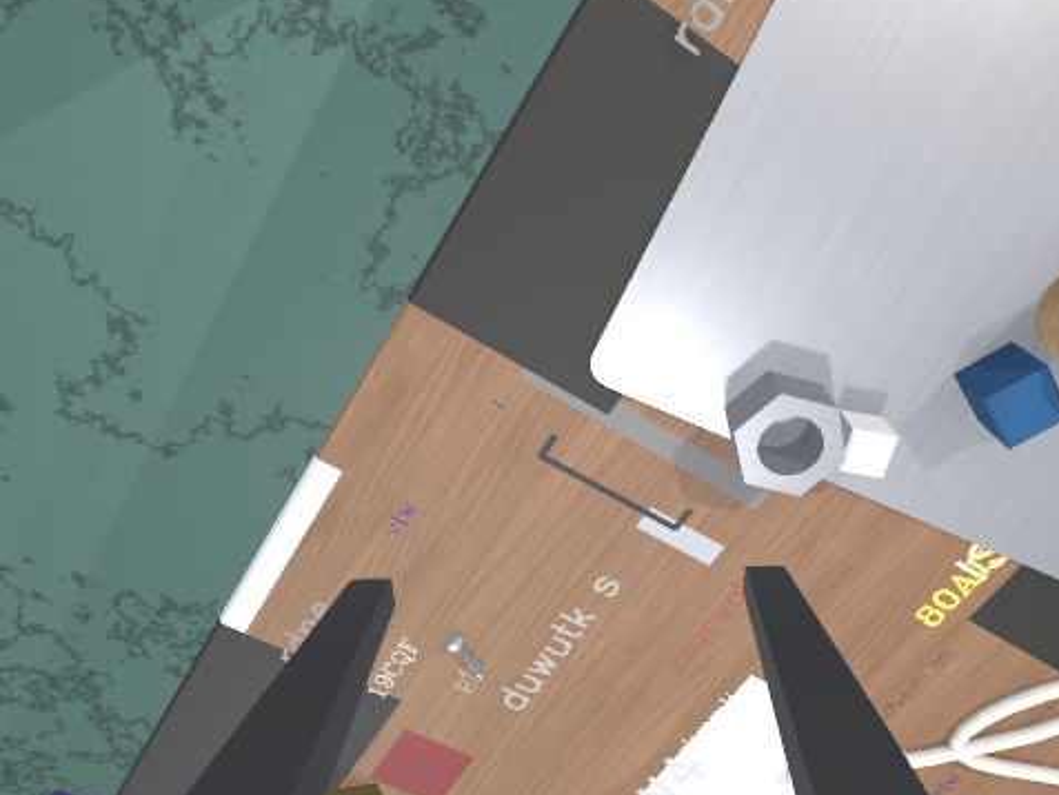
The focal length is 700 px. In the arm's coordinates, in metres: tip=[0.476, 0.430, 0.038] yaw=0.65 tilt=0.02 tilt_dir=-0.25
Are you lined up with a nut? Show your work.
Nut: at (798, 454)
Spot straight below the gripper: (580, 344)
Offset right in the image ≈ 0.082 m
Offset up in the image ≈ -0.044 m
Image right, in the arm's axes = (cos(yaw), sin(yaw)) = (cos(0.65), sin(0.65)) = (0.796, 0.605)
Image up, in the arm's axes = (-sin(yaw), cos(yaw)) = (-0.605, 0.796)
Move = offset right · image right + offset up · image up = 0.082 · (0.796, 0.605) + (-0.044) · (-0.605, 0.796) = (0.092, 0.015) m
Goal = tip + move = (0.476, 0.430) + (0.092, 0.015) = (0.568, 0.445) m
Distance to move = √(0.092² + 0.015²) = 0.093 m
Lined up (within 0.02 m)? 0.093 ≥ 0.02, so no
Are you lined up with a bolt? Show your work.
Bolt: at (465, 653)
Spot straight below the gripper: (580, 344)
Offset right in the image ≈ -0.056 m
Offset up in the image ≈ -0.143 m
Image right, in the arm's axes = (cos(yaw), sin(yaw)) = (cos(0.65), sin(0.65)) = (0.796, 0.605)
Image up, in the arm's axes = (-sin(yaw), cos(yaw)) = (-0.605, 0.796)
Move = offset right · image right + offset up · image up = -0.056 · (0.796, 0.605) + (-0.143) · (-0.605, 0.796) = (0.042, -0.148) m
Goal = tip + move = (0.476, 0.430) + (0.042, -0.148) = (0.518, 0.282) m
Distance to move = √(0.042² + (-0.148)²) = 0.154 m
Lined up (within 0.02 m)? 0.154 ≥ 0.02, so no
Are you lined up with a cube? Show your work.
Cube: at (866, 443)
Spot straight below the gripper: (580, 344)
Offset right in the image ≈ 0.105 m
Offset up in the image ≈ -0.035 m
Image right, in the arm's axes = (cos(yaw), sin(yaw)) = (cos(0.65), sin(0.65)) = (0.796, 0.605)
Image up, in the arm's axes = (-sin(yaw), cos(yaw)) = (-0.605, 0.796)
Move = offset right · image right + offset up · image up = 0.105 · (0.796, 0.605) + (-0.035) · (-0.605, 0.796) = (0.105, 0.036) m
Goal = tip + move = (0.476, 0.430) + (0.105, 0.036) = (0.581, 0.466) m
Distance to move = √(0.105² + 0.036²) = 0.111 m
Lined up (within 0.02 m)? 0.111 ≥ 0.02, so no
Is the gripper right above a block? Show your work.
Block: at (1013, 394)
Spot straight below the gripper: (580, 344)
Offset right in the image ≈ 0.153 m
Offset up in the image ≈ -0.013 m
Image right, in the arm's axes = (cos(yaw), sin(yaw)) = (cos(0.65), sin(0.65)) = (0.796, 0.605)
Image up, in the arm's axes = (-sin(yaw), cos(yaw)) = (-0.605, 0.796)
Move = offset right · image right + offset up · image up = 0.153 · (0.796, 0.605) + (-0.013) · (-0.605, 0.796) = (0.130, 0.082) m
Goal = tip + move = (0.476, 0.430) + (0.130, 0.082) = (0.606, 0.512) m
Distance to move = √(0.130² + 0.082²) = 0.154 m
Lined up (within 0.02 m)? 0.154 ≥ 0.02, so no
